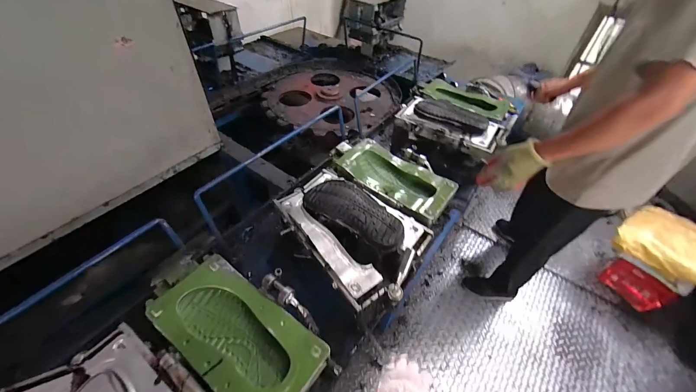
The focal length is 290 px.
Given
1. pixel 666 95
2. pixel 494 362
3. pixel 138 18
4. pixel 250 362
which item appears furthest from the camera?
pixel 494 362

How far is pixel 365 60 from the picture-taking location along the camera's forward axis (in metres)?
1.81

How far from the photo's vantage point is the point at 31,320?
3.470ft

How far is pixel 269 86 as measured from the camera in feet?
4.90

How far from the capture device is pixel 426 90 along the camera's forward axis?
4.041 ft

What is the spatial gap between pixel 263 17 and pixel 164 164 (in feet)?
5.43

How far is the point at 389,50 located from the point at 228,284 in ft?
5.81

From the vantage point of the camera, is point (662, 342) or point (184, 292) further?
point (662, 342)

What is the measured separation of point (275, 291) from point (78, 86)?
78.0cm

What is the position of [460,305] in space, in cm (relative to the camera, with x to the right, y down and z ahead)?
(53.8, 52.3, 140.1)

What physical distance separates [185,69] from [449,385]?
1.56 m

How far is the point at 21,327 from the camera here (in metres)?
1.02

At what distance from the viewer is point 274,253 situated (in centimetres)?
85.3

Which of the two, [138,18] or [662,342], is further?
[662,342]

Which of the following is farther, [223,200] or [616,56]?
[223,200]

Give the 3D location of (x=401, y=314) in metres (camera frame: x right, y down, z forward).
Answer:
(0.248, 0.551, 1.366)

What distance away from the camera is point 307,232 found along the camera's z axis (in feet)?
2.33

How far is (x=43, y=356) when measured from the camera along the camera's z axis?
1.07 meters

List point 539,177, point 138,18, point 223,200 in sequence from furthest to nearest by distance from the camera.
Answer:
point 223,200, point 539,177, point 138,18

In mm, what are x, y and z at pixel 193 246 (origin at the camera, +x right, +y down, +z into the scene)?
(-681, 223, 1292)

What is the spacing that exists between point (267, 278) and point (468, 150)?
0.78 m

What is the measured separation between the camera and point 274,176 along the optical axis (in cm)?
118.5

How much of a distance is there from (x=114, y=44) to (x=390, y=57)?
140.7cm
